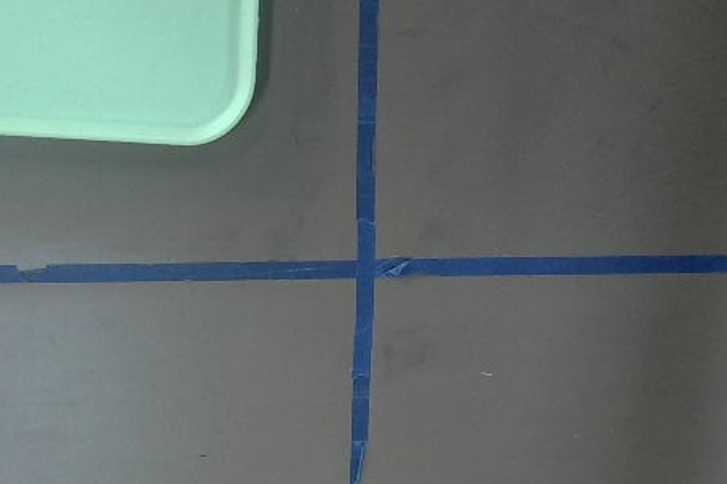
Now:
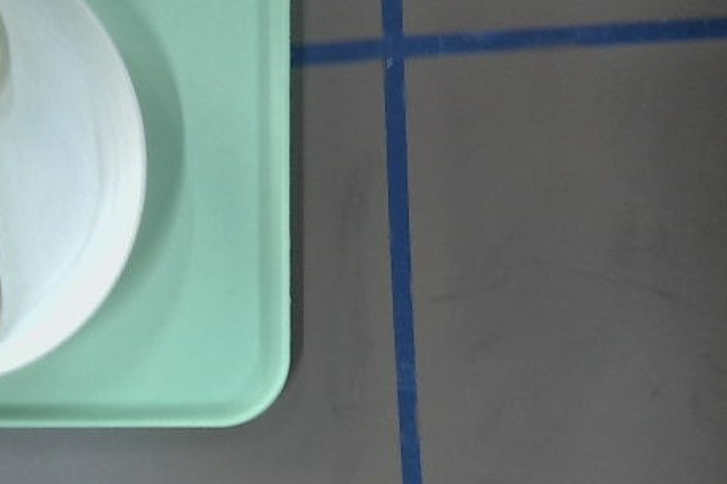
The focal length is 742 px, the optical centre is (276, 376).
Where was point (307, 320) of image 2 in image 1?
[274, 45]
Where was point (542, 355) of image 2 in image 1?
[497, 97]
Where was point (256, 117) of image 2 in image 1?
out of view
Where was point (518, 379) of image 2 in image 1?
[472, 119]
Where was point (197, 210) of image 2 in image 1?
out of view
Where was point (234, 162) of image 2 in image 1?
out of view
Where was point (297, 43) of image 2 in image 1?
out of view
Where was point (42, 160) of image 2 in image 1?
out of view
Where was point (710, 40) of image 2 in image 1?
out of view
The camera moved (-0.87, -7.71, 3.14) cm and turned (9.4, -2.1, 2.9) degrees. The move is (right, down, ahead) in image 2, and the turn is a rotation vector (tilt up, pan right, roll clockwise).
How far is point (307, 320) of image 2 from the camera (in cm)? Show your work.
Same point in image 1: (274, 45)
Lens distortion: small
Without the rotation = (274, 45) rotated by (-9.4, 2.1, -2.9) degrees = (288, 182)
Parallax in y = 182 - 320 = -138 px
Pixels from centre = 182 - 376 = -194 px
Depth = (focal length × move down - pixels from centre × move ahead) / parallax = (742 × (-7.71) - (-194) × 3.14) / (-138) = (-5720.82 - (-609.16)) / (-138) = -5111.66 / (-138) = 37.0 cm
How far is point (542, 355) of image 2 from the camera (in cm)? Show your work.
Same point in image 1: (497, 97)
Lens distortion: small
Without the rotation = (497, 97) rotated by (-9.4, 2.1, -2.9) degrees = (505, 216)
Parallax in y = 216 - 355 = -139 px
Pixels from centre = 216 - 376 = -160 px
Depth = (focal length × move down - pixels from centre × move ahead) / parallax = (742 × (-7.71) - (-160) × 3.14) / (-139) = (-5720.82 - (-502.4)) / (-139) = -5218.42 / (-139) = 37.5 cm
